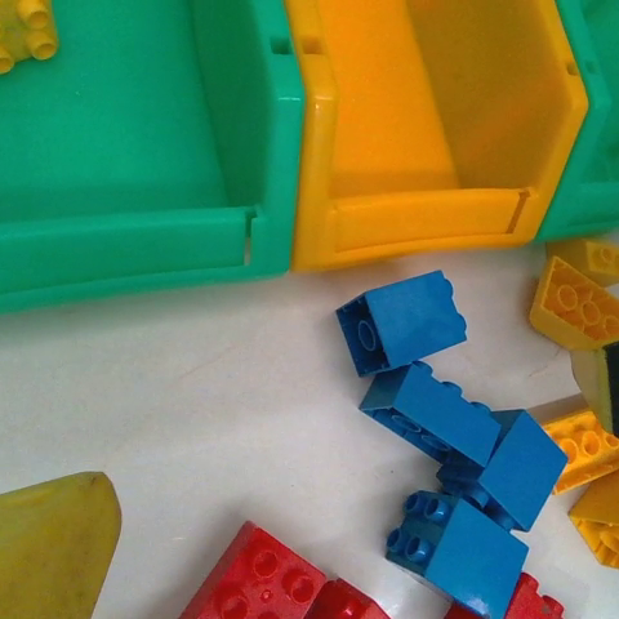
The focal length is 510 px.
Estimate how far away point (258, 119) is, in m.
0.16
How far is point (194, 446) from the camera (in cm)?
18.8
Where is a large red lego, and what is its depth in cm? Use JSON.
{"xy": [259, 580], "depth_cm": 16.9}
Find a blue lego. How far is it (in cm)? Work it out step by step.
Position in the image: (405, 321)
Opposite edges: (347, 342), (453, 304)
Size in the image = √((453 - 347)² + (342 - 304)²) = 113 px
Real size ≈ 4.8 cm
Distance from the camera = focal length × real size / size in the image = 510 × 4.8 / 113 = 21.7 cm
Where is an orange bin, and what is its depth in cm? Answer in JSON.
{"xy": [448, 103], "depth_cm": 26.2}
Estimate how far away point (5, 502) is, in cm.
7.9
